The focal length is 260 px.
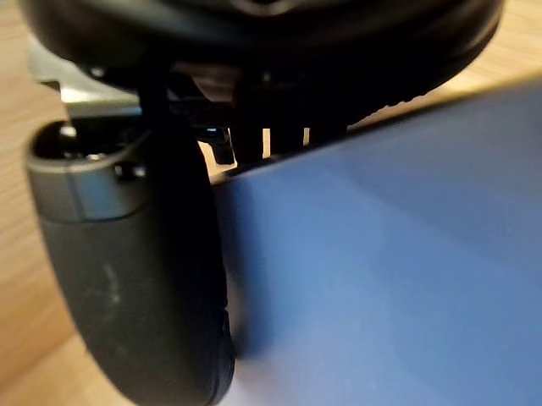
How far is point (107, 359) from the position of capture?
0.072 meters

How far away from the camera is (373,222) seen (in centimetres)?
8.2

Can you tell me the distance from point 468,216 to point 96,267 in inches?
3.92

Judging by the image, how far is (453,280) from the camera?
8.0 centimetres

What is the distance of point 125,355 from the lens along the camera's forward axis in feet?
0.233

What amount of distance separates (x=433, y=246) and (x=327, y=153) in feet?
0.144

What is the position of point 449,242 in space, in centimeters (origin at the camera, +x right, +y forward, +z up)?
(5.3, 7.8, -1.1)

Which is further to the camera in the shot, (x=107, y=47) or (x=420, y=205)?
(x=420, y=205)

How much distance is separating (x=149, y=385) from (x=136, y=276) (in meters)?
0.043

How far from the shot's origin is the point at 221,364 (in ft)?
0.290

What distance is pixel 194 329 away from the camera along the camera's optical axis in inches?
2.84

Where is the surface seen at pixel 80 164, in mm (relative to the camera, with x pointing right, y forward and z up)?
(-37, 48, 8)

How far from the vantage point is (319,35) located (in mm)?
44

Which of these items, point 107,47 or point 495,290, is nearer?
point 107,47

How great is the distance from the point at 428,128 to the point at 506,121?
1.9cm

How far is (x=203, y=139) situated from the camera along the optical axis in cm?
10.1

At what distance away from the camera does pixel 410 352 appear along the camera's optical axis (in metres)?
0.089

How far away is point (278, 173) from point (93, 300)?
6.1 cm

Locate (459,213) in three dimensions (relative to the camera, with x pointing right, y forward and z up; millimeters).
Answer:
(54, 75, -2)

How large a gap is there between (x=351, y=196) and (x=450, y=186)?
0.091 ft

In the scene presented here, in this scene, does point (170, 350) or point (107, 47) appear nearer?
point (107, 47)
